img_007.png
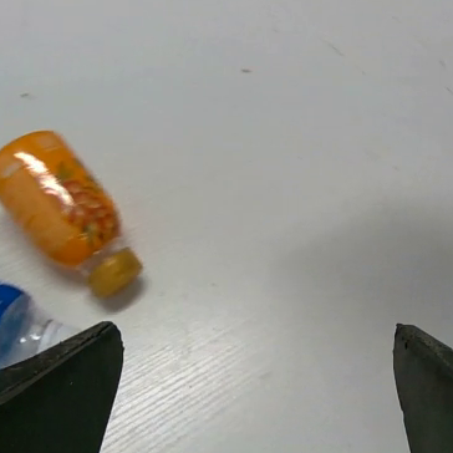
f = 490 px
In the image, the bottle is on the left.
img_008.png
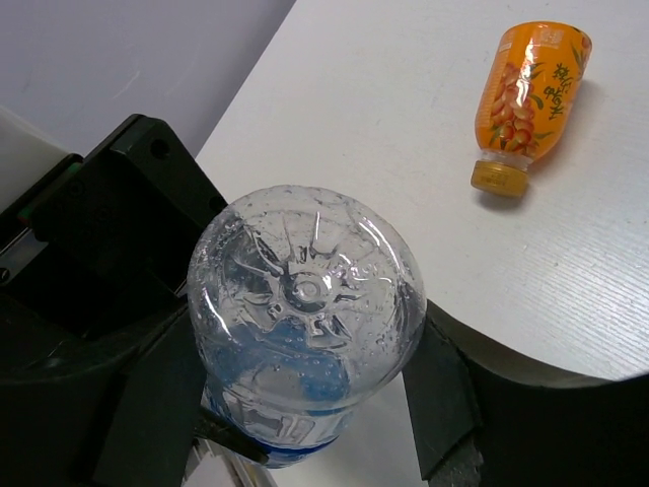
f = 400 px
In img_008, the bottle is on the right.
